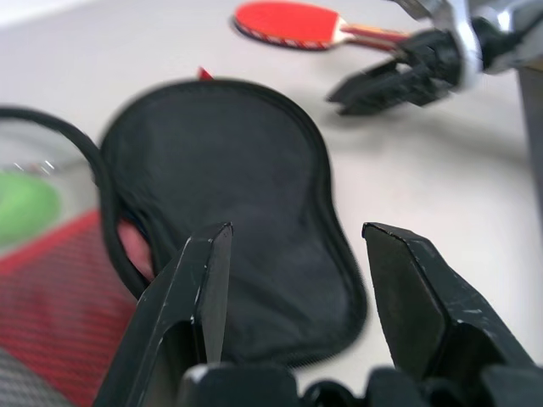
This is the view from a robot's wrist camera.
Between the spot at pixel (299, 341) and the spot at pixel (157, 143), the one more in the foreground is the spot at pixel (299, 341).
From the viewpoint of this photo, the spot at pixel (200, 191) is 228 millimetres away.
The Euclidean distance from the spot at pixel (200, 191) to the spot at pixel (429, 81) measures 200 millimetres.
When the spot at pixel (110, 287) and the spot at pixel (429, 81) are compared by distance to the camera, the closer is the spot at pixel (110, 287).
